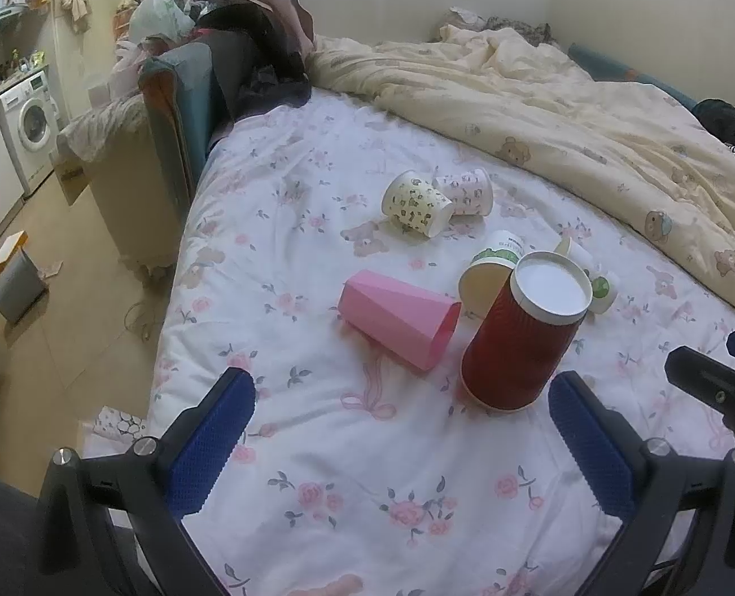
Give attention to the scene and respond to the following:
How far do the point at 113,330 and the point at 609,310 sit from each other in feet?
4.015

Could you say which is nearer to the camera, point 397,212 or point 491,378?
point 491,378

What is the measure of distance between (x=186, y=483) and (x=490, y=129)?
0.659 meters

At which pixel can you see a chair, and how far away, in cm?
[193, 88], 43.3 cm

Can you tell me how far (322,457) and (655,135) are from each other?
0.919 metres

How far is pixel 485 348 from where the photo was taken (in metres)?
0.252

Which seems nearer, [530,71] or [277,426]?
[277,426]

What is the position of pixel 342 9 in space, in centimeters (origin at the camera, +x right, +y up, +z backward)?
(-14.7, 125.0, -112.9)

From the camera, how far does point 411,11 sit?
116.5cm

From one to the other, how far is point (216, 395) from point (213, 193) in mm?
436

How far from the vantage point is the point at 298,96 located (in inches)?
31.04

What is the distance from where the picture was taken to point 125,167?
2.062ft

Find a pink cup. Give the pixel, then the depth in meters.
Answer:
(399, 326), 0.278 meters

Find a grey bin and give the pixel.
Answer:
(18,286)

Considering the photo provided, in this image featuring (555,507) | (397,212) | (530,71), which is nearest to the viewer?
(555,507)

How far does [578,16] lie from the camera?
3.281ft

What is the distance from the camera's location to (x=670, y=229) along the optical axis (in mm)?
376

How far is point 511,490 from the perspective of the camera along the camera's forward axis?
0.721 ft

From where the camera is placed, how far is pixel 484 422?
0.873ft

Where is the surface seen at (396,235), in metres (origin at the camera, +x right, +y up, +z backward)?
(0.035, 0.077, -0.427)

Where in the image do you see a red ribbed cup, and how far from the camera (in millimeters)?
(517, 345), 223 millimeters

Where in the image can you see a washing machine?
(32,123)
